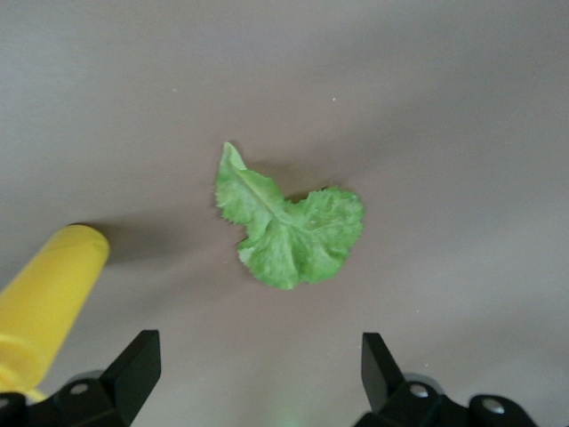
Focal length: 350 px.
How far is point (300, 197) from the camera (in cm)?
33.1
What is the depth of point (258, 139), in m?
0.298
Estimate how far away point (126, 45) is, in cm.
25.0
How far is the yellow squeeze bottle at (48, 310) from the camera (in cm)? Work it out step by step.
Actual size ≈ 4.7 cm
Opposite edges: (5, 288), (72, 323)
Size in the image = sqrt((72 - 5)^2 + (323 - 288)^2) = 76 px
Depth = focal length * actual size / size in the image = 350 * 4.7 / 76 = 21.6 cm
